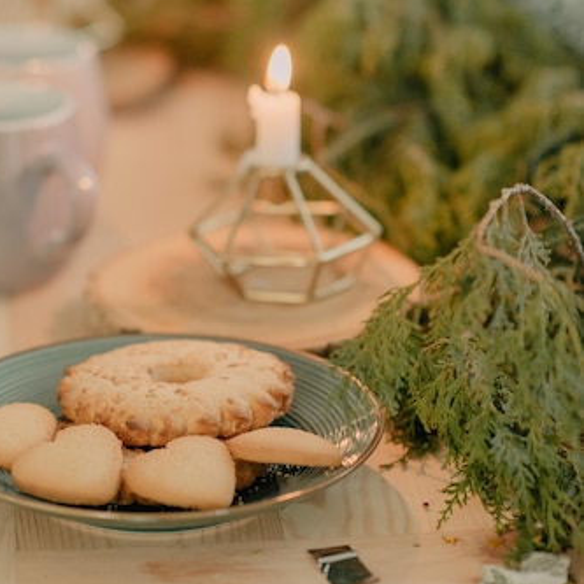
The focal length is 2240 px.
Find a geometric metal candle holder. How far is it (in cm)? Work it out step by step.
Position in the image: (284, 232)
Edge pixels: (193, 223), (374, 241)
Span in pixels = sqrt((374 - 193)**2 + (241 - 223)**2) = 182 px
Actual span ~ 9.5 cm
Depth = focal length * actual span / span in pixels = 2240 * 9.5 / 182 = 116.9 cm
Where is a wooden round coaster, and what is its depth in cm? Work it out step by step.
Position in the image: (220, 307)
Edge pixels: (90, 293), (413, 279)
Span in pixels = sqrt((413 - 90)**2 + (293 - 279)**2) = 323 px
Actual span ~ 16.2 cm
Depth = focal length * actual span / span in pixels = 2240 * 16.2 / 323 = 112.3 cm
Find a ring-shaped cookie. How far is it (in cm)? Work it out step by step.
Position in the image: (178, 390)
Edge pixels: (58, 393), (293, 386)
Span in pixels = sqrt((293 - 58)**2 + (393 - 386)**2) = 235 px
Actual span ~ 10.1 cm
Depth = focal length * actual span / span in pixels = 2240 * 10.1 / 235 = 96.3 cm
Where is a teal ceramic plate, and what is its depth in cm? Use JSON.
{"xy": [276, 488], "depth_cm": 93.8}
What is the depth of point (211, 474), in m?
0.911
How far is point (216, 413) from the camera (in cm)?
94.5
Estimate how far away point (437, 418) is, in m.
0.952
